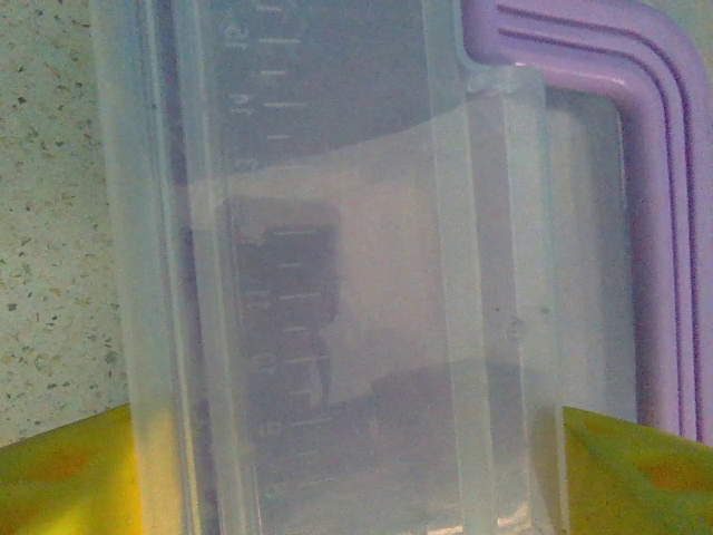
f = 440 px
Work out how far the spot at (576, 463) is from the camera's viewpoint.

7.9 cm.

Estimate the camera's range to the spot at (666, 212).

13.2 cm.

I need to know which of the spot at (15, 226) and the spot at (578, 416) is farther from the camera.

The spot at (15, 226).

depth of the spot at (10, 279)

16.0 cm.

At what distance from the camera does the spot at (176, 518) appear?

6.0 cm.

